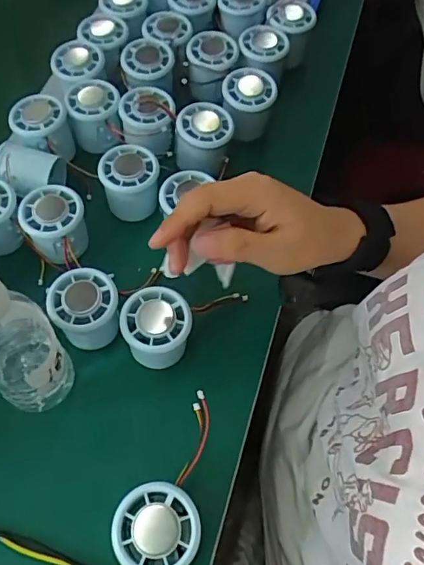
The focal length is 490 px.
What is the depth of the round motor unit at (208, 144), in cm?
50.3
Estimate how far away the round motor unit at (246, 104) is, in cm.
53.4
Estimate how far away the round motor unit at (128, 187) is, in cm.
48.9
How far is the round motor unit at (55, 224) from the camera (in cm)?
46.5
